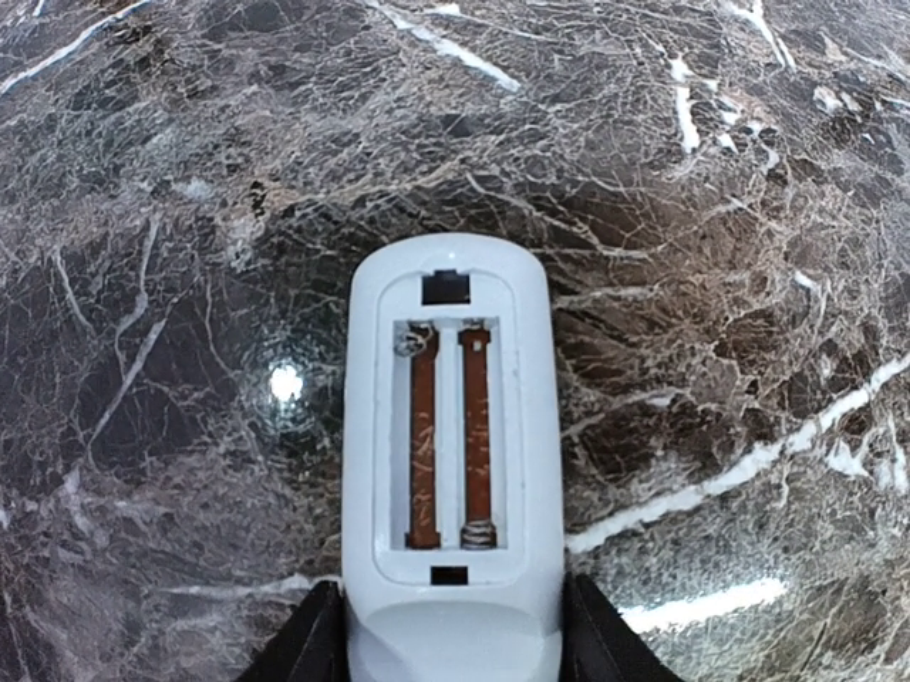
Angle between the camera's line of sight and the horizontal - 80 degrees
